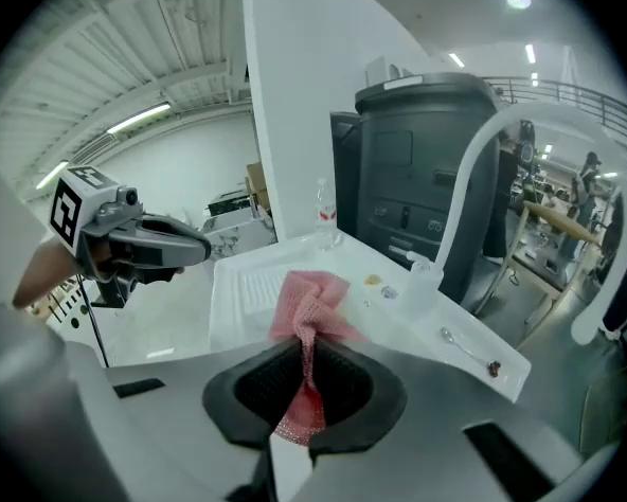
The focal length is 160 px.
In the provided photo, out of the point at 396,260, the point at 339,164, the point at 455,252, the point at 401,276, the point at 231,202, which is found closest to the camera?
the point at 401,276

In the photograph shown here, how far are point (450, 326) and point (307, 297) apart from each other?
330 millimetres

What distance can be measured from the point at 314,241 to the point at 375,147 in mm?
469

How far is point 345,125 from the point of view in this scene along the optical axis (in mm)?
801

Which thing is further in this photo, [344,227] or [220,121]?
[220,121]

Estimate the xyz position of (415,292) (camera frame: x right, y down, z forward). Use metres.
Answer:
(0.190, 0.077, 0.262)

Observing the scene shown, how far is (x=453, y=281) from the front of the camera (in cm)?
49.7

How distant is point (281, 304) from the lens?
4.42 inches

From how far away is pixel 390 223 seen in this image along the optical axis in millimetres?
643

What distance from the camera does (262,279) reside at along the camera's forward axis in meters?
0.491

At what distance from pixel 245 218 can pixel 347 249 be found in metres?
0.904

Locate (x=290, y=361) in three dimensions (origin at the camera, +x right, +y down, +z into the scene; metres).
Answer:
(-0.014, 0.067, 0.084)

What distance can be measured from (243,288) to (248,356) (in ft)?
1.395

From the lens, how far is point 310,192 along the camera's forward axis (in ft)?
1.950

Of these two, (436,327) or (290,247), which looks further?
(290,247)

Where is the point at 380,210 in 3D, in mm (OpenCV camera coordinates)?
(297, -181, 664)

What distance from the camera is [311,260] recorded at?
0.572 metres

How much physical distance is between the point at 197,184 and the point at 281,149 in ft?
10.639

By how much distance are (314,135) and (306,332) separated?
2.039 ft

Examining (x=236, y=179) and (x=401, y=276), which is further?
(x=236, y=179)

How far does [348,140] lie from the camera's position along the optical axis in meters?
0.842

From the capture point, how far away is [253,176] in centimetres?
145.6

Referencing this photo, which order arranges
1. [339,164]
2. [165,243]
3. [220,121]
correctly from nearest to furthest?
[165,243]
[339,164]
[220,121]
